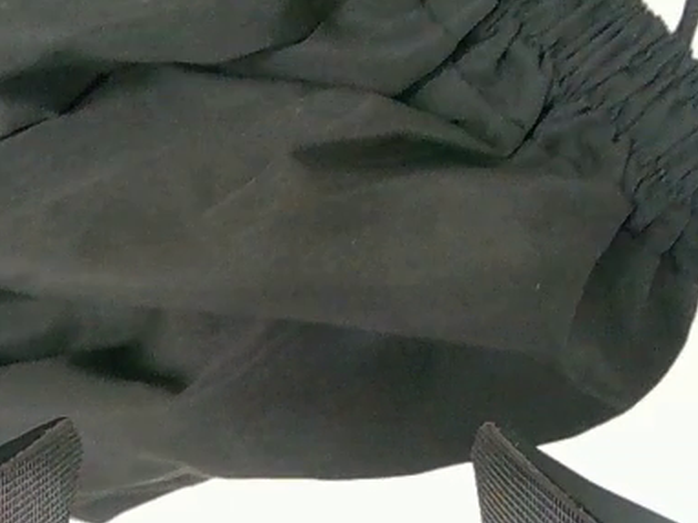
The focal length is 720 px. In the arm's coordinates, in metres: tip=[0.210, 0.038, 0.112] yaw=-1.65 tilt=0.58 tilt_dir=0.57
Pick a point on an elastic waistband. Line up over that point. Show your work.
Elastic waistband: at (633, 77)
Going straight down, the gripper lands at: (364, 326)
Offset right in the picture ≈ 0.059 m
Offset up in the picture ≈ 0.067 m
Picture right, in the arm's axes = (cos(yaw), sin(yaw)) = (cos(-1.65), sin(-1.65)) = (-0.079, -0.997)
Picture up, in the arm's axes = (-sin(yaw), cos(yaw)) = (0.997, -0.079)
Move = offset right * picture right + offset up * picture up = 0.059 * (-0.079, -0.997) + 0.067 * (0.997, -0.079) = (0.062, -0.064) m
Goal = tip + move = (0.210, 0.038) + (0.062, -0.064) = (0.272, -0.026) m
Distance to move = sqrt(0.062^2 + (-0.064)^2) = 0.089 m
Lined up already (within 0.02 m)? 0.089 >= 0.02, so no
